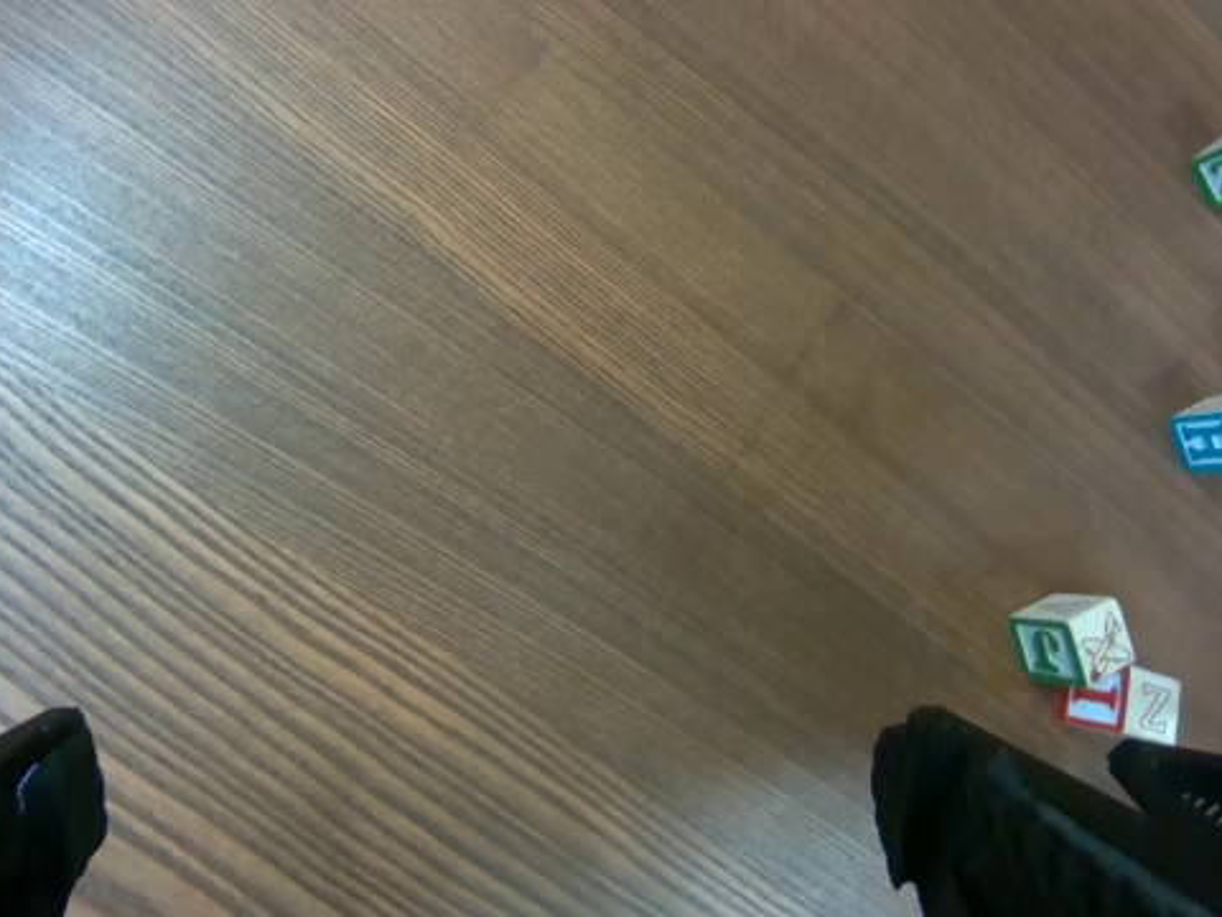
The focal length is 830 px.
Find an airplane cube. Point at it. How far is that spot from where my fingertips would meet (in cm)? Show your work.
Where the fingertips would meet: pixel (493, 753), depth: about 9.5 cm
Airplane cube: pixel (1073, 640), depth: about 34.3 cm
Forward = object depth - fingertip depth = 34.3 - 9.5 = 24.8 cm
Right of the fingertips: about 24.1 cm
Down from the fingertips: about 4.2 cm
Straight-line distance = sqrt(forward^2 + right^2 + down^2) = sqrt(24.8^2 + 24.1^2 + 4.2^2) = 34.8 cm
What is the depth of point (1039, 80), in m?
0.41
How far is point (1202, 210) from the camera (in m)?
0.43
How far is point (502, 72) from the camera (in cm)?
32.6
